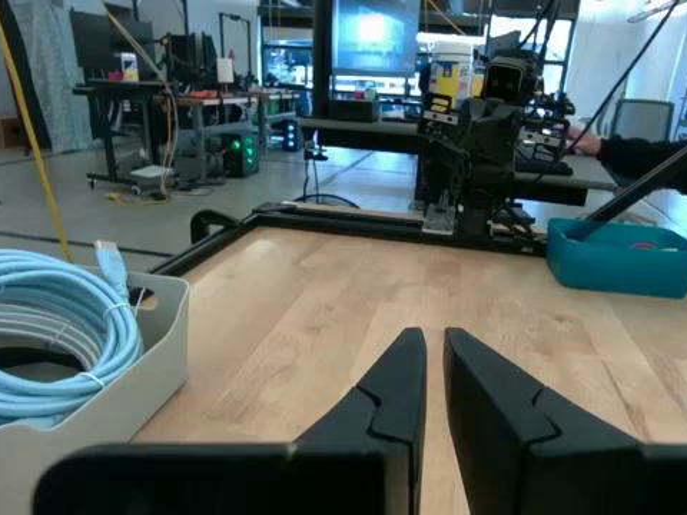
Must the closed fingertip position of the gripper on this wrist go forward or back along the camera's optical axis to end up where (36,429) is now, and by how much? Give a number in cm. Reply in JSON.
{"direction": "forward", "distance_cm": 13.9}

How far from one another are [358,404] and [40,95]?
6226 millimetres

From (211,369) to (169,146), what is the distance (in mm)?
4642

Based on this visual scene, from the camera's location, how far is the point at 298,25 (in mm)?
4871

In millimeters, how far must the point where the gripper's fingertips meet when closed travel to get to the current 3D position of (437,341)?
374

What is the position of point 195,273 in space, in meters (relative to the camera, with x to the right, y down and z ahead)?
(-0.188, 0.021, 0.615)

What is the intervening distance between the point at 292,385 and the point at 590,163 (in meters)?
1.099

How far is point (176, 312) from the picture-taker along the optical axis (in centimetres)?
39.0

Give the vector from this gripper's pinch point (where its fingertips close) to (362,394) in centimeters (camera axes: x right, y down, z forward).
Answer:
(-1.7, 0.1, -3.5)

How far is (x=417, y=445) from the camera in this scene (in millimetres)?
66

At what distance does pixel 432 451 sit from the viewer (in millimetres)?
322

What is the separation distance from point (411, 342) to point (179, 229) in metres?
3.690

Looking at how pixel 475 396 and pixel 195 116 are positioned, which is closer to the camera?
pixel 475 396

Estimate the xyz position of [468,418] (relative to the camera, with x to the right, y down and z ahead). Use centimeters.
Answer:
(2.3, 2.9, 8.2)

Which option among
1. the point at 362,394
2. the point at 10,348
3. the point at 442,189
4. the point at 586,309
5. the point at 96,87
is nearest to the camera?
the point at 362,394

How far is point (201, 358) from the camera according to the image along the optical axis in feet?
1.419

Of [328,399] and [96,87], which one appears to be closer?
[328,399]

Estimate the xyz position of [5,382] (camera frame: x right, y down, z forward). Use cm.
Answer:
(-18.2, 6.8, 26.5)

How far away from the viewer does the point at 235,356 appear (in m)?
0.436

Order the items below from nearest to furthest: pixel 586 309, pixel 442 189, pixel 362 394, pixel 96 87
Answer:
pixel 362 394 → pixel 586 309 → pixel 442 189 → pixel 96 87

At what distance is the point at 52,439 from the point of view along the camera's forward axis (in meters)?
0.257

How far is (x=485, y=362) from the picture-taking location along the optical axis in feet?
0.273

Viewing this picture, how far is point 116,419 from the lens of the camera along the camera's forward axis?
0.309 metres

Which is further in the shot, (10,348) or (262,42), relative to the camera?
(262,42)

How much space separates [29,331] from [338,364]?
234 millimetres

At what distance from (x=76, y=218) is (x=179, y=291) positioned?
3903 millimetres

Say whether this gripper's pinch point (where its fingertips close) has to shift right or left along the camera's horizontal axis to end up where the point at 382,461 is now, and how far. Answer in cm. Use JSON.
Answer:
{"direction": "left", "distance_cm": 1.8}
